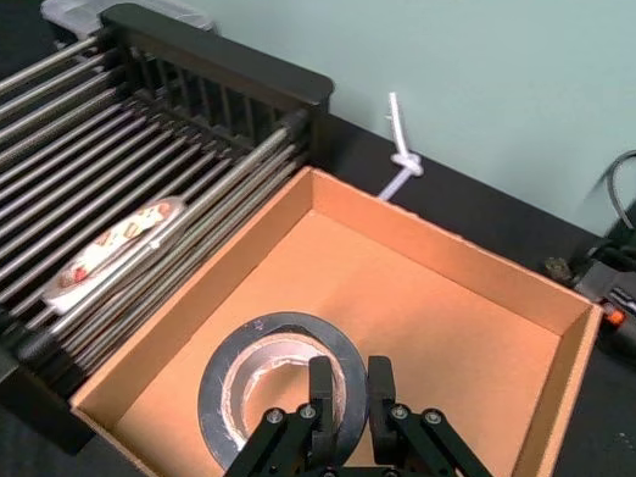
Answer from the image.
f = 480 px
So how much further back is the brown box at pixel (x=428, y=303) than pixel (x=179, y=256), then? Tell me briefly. 1.9 inches.
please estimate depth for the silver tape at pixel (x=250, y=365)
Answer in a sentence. It's roughly 7.3 inches from the lens.
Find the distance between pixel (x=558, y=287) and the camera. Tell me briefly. About 10.5 inches from the camera.
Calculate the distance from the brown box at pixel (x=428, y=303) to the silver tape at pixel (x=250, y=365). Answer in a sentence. I'd say 6.1 inches.
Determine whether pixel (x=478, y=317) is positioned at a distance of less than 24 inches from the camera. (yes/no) yes
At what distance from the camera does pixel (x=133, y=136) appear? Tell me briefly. 16.0 inches or so.
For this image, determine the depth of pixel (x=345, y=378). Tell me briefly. 7.0 inches or so.
